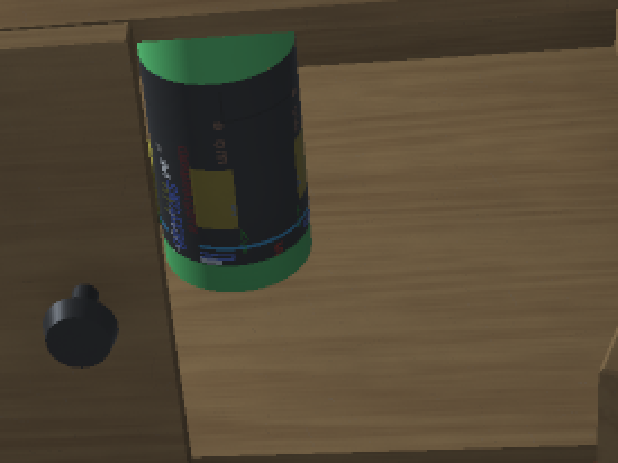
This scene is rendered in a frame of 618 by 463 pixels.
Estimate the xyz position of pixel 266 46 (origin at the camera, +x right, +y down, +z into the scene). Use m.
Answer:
(-0.018, -0.077, 0.799)

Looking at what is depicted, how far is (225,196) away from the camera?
0.83m

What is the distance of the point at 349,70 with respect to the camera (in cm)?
100.7

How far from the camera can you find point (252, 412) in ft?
2.63

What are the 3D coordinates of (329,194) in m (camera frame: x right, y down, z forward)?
(0.009, -0.018, 0.921)

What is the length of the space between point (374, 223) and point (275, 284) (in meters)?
0.06

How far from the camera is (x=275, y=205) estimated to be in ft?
2.77

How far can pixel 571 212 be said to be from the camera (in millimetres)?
897

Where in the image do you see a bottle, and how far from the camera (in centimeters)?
(228, 158), 82.2 centimeters

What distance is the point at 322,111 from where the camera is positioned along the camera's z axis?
0.98 metres

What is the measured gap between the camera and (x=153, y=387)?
0.74 meters

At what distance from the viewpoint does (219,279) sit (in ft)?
2.83
